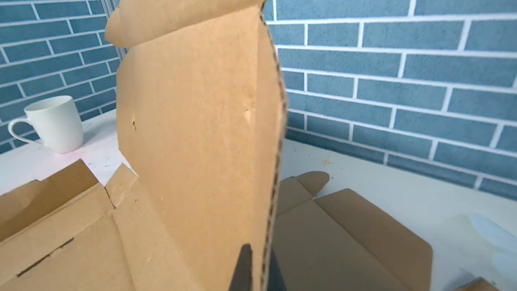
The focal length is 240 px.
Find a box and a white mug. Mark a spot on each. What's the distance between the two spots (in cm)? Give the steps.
Box: pixel (70, 248), depth ≈ 27.1 cm
White mug: pixel (54, 120), depth ≈ 48.9 cm
Difference across the image ≈ 24.4 cm
Depth difference = 48.9 - 27.1 = 21.8 cm
Straight-line distance = √(difference across the image² + depth difference²) = √(24.4² + 21.8²) = 32.7 cm
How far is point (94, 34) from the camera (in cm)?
72.3
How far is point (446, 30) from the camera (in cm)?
31.7
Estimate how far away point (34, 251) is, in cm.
27.6
